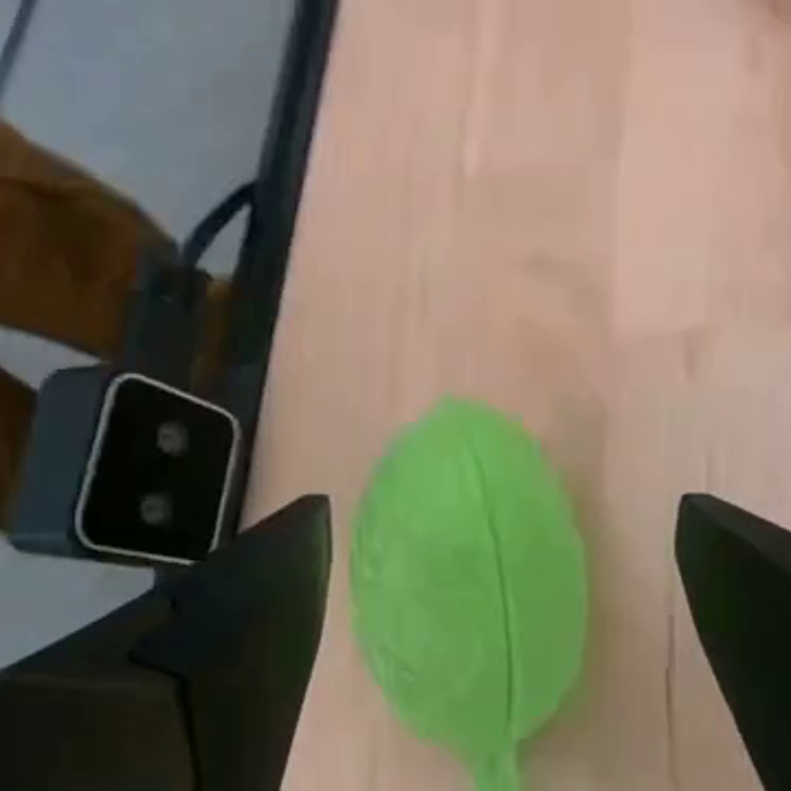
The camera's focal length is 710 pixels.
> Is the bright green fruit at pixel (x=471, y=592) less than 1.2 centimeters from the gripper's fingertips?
no
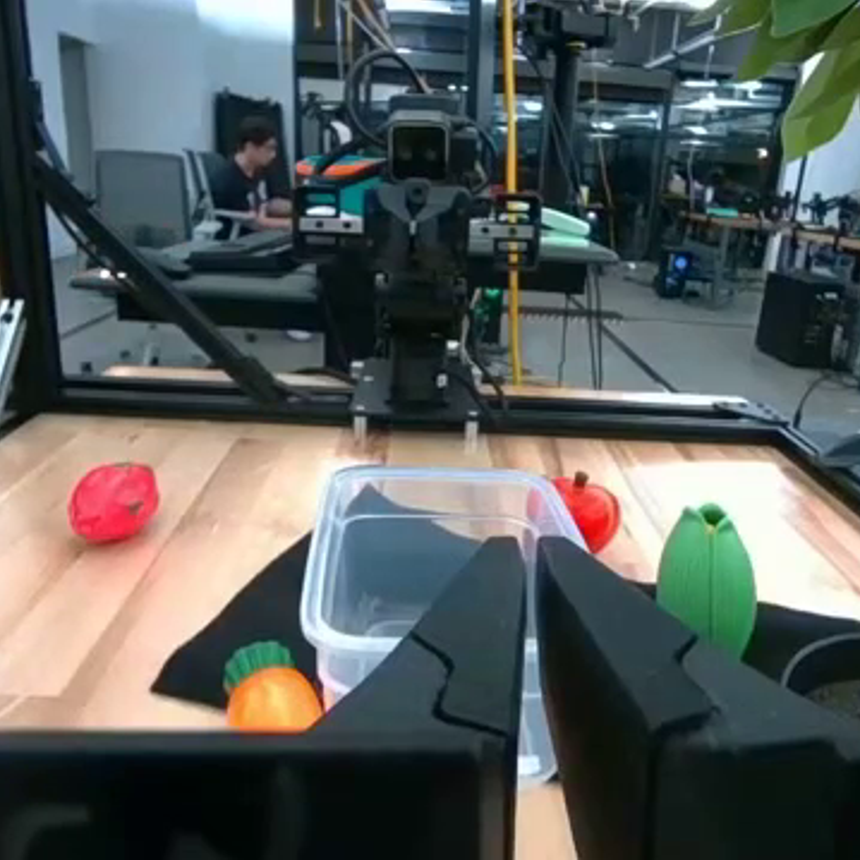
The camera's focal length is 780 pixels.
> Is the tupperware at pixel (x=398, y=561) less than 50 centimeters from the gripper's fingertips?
yes
